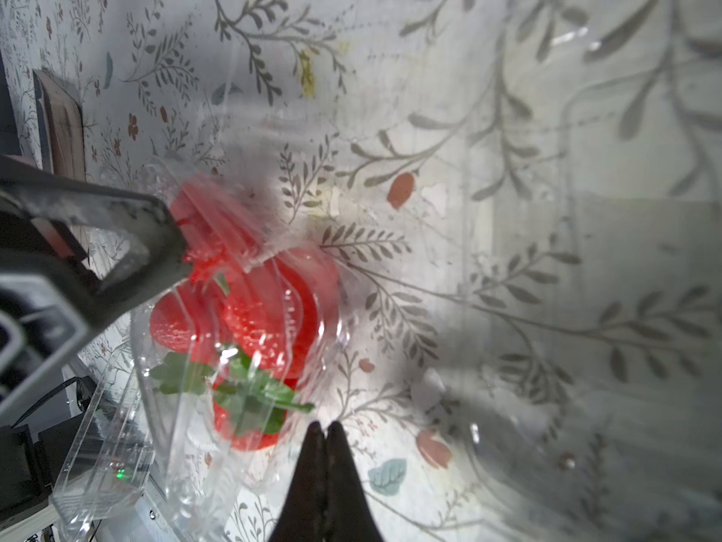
(1) If I'm looking through this camera, how far away is pixel [296, 63]? (Unit: meters)
Solution: 0.108 meters.
(2) How much farther from the camera is pixel [116, 77] than pixel [641, 519]? (Unit: meters)
Solution: 0.112 meters.
(3) Looking at this photo, what's the depth of pixel [483, 90]? (Unit: meters)
Solution: 0.079 meters.
(4) Depth to pixel [167, 122], please. (Unit: meters)
Solution: 0.163 meters.
